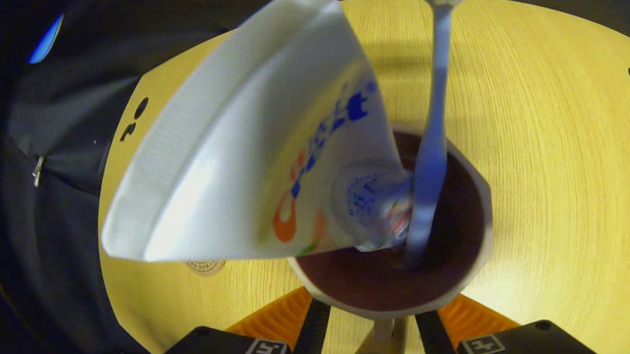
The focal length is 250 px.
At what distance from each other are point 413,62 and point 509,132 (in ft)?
0.380

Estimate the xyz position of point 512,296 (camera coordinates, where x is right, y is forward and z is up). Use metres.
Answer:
(0.140, 0.117, -0.106)

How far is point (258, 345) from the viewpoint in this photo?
0.067m

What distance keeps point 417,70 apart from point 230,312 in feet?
1.085

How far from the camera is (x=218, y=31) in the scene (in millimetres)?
341

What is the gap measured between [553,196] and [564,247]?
50 millimetres

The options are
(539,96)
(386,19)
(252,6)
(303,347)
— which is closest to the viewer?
(303,347)

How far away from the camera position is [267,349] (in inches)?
2.56

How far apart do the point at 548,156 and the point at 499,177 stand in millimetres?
52

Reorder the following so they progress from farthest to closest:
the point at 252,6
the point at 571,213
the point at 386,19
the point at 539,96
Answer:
the point at 252,6, the point at 386,19, the point at 539,96, the point at 571,213

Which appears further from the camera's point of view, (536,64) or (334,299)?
(536,64)

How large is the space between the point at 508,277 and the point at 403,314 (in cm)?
12.1

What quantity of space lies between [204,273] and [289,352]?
0.211 m

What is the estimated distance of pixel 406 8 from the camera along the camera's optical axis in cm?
21.3

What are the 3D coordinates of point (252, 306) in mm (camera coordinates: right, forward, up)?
(-68, 204, -141)

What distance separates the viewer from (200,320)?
22.9 cm

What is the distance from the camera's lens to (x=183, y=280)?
0.250m

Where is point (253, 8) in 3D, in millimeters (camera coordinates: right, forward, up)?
(-111, 279, 282)

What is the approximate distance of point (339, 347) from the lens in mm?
162

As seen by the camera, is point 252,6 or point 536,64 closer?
point 536,64

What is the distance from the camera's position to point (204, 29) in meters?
0.322

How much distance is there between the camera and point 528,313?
105 mm

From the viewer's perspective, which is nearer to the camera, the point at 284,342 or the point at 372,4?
the point at 284,342
